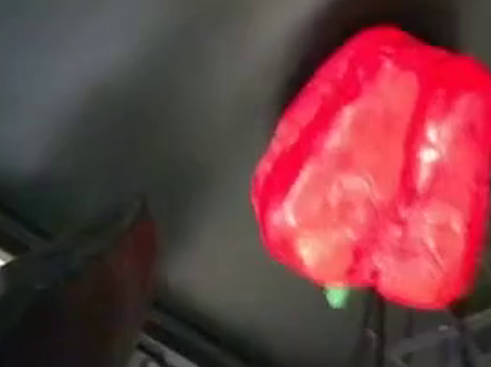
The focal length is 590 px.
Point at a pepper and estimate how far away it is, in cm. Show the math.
Location: (371, 178)
Edge pixels: (349, 287), (411, 37)
Apparent size = sqrt((411 - 349)^2 + (287 - 37)^2) = 258 px
Real size: about 7.0 cm
Depth = focal length * real size / apparent size = 590 * 7.0 / 258 = 16.0 cm
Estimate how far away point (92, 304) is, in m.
0.078
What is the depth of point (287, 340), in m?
0.278
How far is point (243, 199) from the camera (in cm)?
23.2
